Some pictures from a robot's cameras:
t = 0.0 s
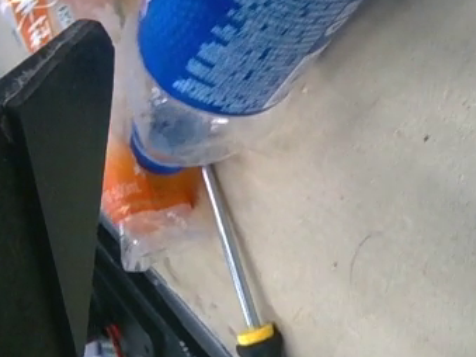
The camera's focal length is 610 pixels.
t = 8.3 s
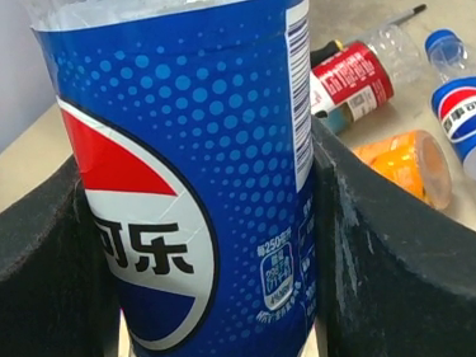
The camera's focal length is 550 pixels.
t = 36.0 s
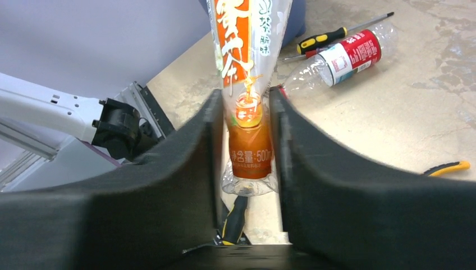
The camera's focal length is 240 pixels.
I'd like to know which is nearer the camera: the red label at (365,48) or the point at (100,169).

the red label at (365,48)

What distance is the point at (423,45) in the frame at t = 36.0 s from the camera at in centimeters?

39.7 cm

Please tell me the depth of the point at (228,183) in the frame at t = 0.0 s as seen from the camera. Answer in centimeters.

25.8 cm

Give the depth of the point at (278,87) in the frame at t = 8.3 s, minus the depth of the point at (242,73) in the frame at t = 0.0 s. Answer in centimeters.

-5.2 cm

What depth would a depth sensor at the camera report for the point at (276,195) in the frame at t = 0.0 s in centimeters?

23.2 cm

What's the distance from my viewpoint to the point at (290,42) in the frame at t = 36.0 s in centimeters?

51.7 cm

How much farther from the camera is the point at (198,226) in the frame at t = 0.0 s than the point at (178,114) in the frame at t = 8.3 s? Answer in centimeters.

18.5 cm

